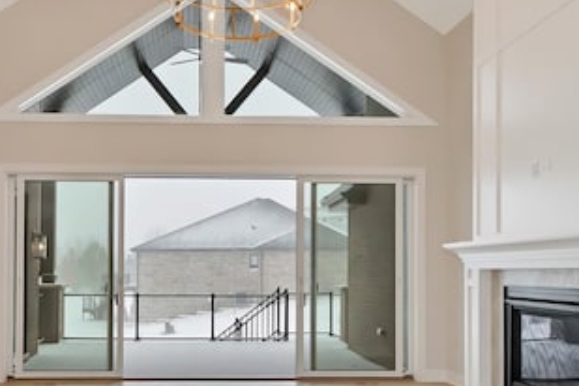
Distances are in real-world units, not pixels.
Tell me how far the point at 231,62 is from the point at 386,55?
1.59 metres

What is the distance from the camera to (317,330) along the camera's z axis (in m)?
7.19

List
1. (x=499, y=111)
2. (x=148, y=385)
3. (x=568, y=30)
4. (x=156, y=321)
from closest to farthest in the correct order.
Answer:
(x=568, y=30), (x=499, y=111), (x=148, y=385), (x=156, y=321)

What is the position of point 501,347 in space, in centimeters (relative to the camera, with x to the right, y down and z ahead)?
(142, 106, 482)

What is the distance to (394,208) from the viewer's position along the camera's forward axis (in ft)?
24.5

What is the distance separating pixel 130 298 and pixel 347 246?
662 centimetres

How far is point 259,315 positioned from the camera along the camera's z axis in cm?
1324

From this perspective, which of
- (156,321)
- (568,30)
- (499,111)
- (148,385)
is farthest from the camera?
(156,321)

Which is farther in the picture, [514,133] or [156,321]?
[156,321]

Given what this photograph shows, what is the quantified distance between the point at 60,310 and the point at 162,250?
30.1 ft

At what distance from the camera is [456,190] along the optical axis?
7.26 m

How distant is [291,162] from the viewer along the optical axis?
7225 mm

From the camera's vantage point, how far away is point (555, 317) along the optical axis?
423 centimetres

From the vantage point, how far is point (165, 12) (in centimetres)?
715

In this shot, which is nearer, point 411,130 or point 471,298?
point 471,298

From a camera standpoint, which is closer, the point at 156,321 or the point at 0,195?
the point at 0,195

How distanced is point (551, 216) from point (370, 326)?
139 inches

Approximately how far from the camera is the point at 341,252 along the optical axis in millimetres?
7267

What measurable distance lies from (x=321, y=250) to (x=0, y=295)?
10.8 feet

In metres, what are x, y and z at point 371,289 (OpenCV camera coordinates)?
(0.85, 1.02, 7.34)

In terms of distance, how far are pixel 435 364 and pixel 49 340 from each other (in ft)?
13.1

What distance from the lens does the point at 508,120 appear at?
4675 millimetres

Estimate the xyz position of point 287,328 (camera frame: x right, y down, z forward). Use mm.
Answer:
(-43, 2399, 12140)
